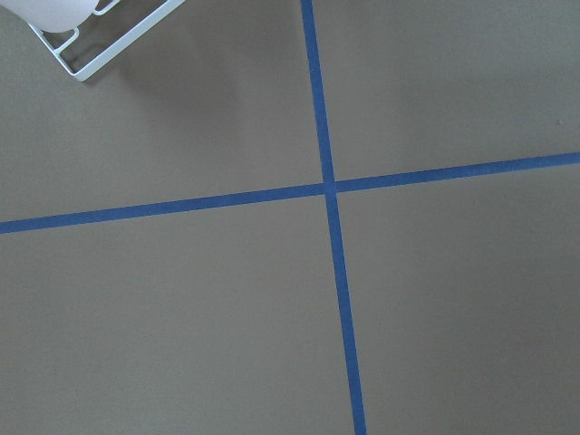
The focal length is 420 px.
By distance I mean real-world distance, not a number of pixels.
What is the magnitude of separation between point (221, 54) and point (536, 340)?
36.6 cm

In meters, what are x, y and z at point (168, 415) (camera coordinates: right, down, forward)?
(-0.104, 0.167, 0.360)

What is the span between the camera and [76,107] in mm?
369

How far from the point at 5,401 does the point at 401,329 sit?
346 millimetres

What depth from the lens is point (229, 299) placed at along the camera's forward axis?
1.188 ft

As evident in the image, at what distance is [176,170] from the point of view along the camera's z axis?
1.200ft

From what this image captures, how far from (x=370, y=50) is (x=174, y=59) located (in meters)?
0.171

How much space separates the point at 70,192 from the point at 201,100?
0.140 metres

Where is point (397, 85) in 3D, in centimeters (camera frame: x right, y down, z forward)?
(9.3, -11.7, 36.6)

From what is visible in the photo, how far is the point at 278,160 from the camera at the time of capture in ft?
1.197

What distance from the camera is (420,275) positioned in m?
0.360

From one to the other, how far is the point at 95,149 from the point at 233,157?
12.0 cm

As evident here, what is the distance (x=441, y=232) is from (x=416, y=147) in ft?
0.251

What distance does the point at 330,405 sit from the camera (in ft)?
1.175

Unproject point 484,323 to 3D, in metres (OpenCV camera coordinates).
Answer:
(0.165, 0.088, 0.359)

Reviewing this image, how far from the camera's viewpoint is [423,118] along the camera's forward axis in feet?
1.197

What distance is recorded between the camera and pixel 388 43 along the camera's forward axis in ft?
1.206

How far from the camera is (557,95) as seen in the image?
14.34 inches
